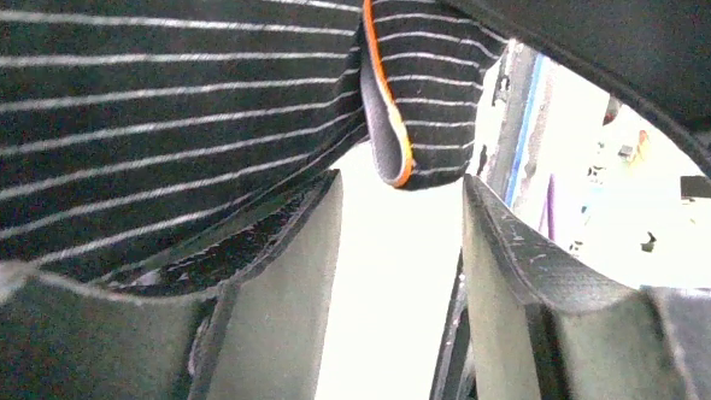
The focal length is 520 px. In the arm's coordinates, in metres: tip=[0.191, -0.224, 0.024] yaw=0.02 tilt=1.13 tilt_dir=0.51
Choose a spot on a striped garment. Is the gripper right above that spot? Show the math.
Striped garment: pixel (146, 81)
Going straight down, the gripper lands at: (402, 184)
Offset right in the image ≈ -0.061 m
Offset up in the image ≈ 0.049 m
Image right, in the arm's axes = (cos(yaw), sin(yaw)) = (cos(0.02), sin(0.02)) = (1.000, 0.020)
Image up, in the arm's axes = (-sin(yaw), cos(yaw)) = (-0.020, 1.000)
Move = offset right × image right + offset up × image up = -0.061 × (1.000, 0.020) + 0.049 × (-0.020, 1.000) = (-0.062, 0.048) m
Target = tip + move = (0.191, -0.224) + (-0.062, 0.048) = (0.129, -0.176) m
Distance to move = √((-0.062)² + 0.048²) = 0.078 m
Lined up (within 0.02 m)? 0.078 ≥ 0.02, so no
